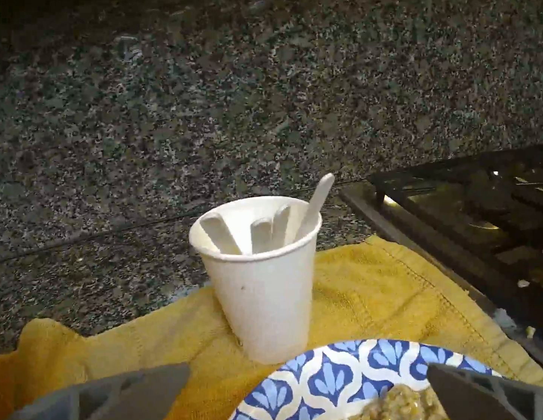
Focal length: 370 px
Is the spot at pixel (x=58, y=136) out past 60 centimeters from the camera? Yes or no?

no

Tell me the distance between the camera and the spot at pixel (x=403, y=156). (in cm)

About 61.8 centimeters from the camera.

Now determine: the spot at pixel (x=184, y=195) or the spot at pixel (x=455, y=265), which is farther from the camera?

I think the spot at pixel (x=184, y=195).

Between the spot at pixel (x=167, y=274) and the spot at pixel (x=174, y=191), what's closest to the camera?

The spot at pixel (x=167, y=274) is closest.

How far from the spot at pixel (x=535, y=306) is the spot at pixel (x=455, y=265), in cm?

Straight line: 8.4 centimeters.

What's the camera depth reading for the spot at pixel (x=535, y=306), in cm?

About 26.2 centimeters from the camera.

